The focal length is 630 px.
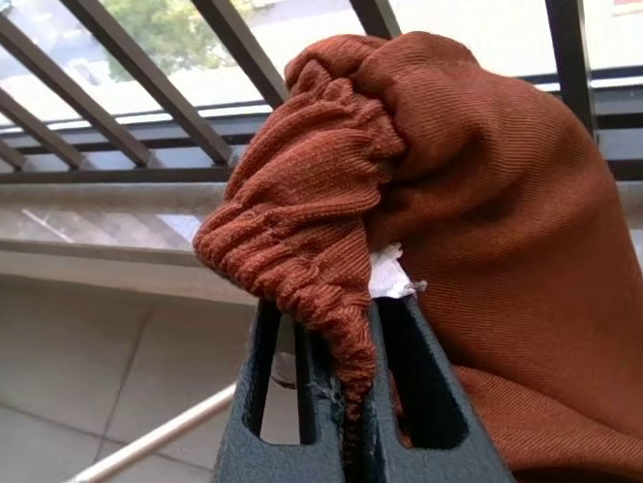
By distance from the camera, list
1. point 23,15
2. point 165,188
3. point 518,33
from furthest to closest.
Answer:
point 165,188 → point 23,15 → point 518,33

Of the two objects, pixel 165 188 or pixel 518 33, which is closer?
pixel 518 33

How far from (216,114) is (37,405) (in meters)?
0.741

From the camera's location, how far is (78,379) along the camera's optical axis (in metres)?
1.124

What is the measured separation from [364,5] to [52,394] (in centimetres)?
96.7

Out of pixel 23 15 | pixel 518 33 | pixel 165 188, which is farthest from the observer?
pixel 165 188

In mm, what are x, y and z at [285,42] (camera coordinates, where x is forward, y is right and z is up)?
(587, -34, 180)

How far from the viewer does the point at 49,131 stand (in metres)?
0.809

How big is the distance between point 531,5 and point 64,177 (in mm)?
659

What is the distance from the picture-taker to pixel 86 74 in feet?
2.334

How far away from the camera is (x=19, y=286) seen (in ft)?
4.263

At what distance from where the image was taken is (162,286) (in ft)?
3.381

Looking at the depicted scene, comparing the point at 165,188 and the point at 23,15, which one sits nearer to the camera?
the point at 23,15

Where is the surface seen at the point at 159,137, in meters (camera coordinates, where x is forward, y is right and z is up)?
(0.795, -0.204, 0.130)

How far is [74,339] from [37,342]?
0.100 metres

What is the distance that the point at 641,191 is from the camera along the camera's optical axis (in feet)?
1.865

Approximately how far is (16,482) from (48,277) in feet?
1.254

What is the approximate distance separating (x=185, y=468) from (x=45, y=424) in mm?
340

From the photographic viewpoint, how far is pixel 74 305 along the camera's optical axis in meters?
1.209

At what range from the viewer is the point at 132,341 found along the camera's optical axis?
3.639 feet

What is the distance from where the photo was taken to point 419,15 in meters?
0.514

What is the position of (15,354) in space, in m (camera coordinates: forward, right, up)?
(1.221, -0.615, -0.226)
